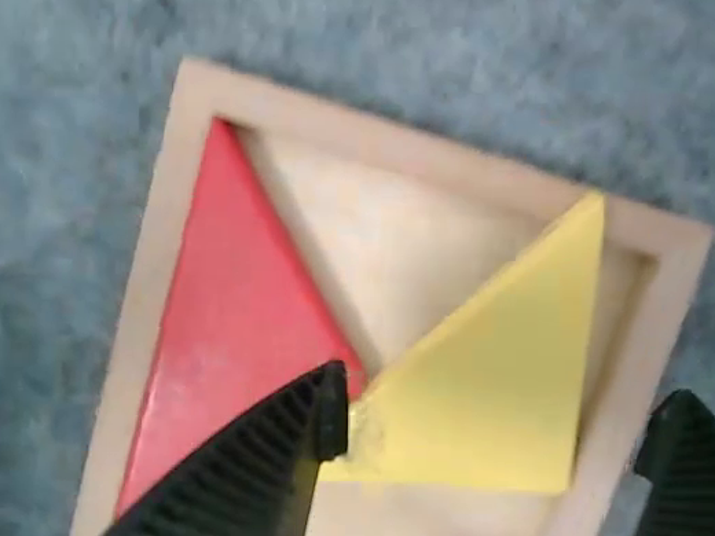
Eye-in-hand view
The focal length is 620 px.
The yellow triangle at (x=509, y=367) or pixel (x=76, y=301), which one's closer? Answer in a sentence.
The yellow triangle at (x=509, y=367) is nearer the lens.
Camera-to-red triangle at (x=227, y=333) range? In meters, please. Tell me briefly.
0.151 meters.
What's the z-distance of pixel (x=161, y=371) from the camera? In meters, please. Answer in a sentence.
I'd estimate 0.154 meters.
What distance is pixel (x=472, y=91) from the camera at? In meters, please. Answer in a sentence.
The depth is 0.141 meters.
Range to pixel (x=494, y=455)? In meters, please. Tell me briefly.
0.141 meters from the camera.
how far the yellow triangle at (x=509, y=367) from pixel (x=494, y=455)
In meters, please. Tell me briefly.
Around 0.023 meters, point to point.
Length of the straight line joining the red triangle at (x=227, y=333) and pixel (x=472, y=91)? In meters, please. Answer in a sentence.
My estimate is 0.081 meters.
